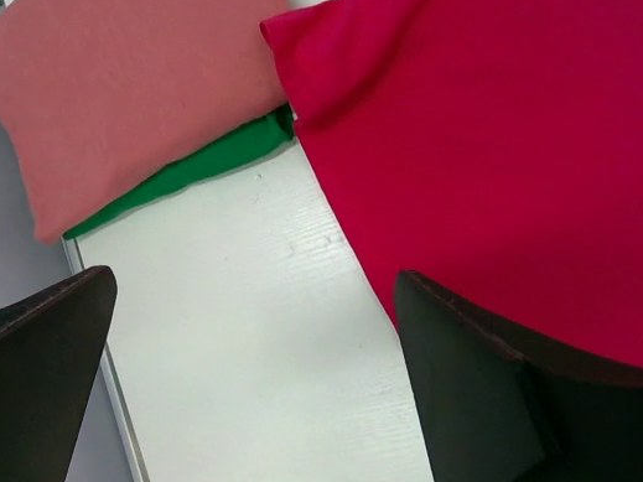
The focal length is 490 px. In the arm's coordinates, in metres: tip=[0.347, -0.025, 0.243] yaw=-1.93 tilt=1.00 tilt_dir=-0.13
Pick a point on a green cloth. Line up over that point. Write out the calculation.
Green cloth: pixel (264, 134)
Where the gripper would land: (367, 268)
Offset right in the picture ≈ -0.072 m
Offset up in the picture ≈ 0.101 m
Picture right, in the arm's axes = (cos(yaw), sin(yaw)) = (cos(-1.93), sin(-1.93)) = (-0.352, -0.936)
Picture up, in the arm's axes = (-sin(yaw), cos(yaw)) = (0.936, -0.352)
Move = offset right * picture right + offset up * picture up = -0.072 * (-0.352, -0.936) + 0.101 * (0.936, -0.352) = (0.120, 0.032) m
Target = tip + move = (0.347, -0.025) + (0.120, 0.032) = (0.467, 0.007) m
Length of the move = sqrt(0.120^2 + 0.032^2) = 0.124 m
Lined up to begin with (within 0.02 m)? 0.124 >= 0.02, so no
